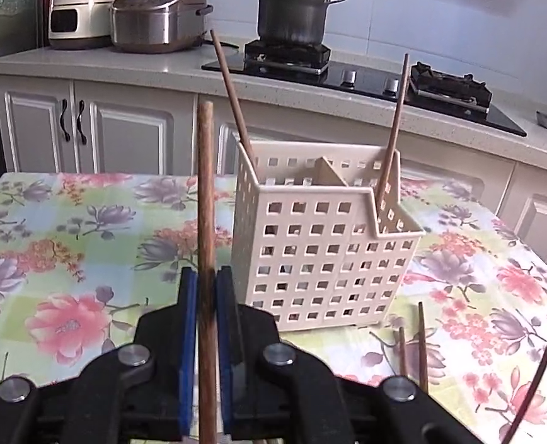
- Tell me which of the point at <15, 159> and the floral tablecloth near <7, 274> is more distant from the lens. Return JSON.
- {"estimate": "point at <15, 159>"}
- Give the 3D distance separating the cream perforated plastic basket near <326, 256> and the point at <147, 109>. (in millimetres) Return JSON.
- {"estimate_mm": 763}
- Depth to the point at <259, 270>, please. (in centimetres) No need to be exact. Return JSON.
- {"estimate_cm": 29}
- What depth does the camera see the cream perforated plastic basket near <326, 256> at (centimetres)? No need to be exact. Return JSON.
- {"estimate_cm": 29}
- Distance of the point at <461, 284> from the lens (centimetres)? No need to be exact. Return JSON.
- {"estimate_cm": 43}
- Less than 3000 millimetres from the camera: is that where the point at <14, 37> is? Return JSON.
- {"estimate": true}
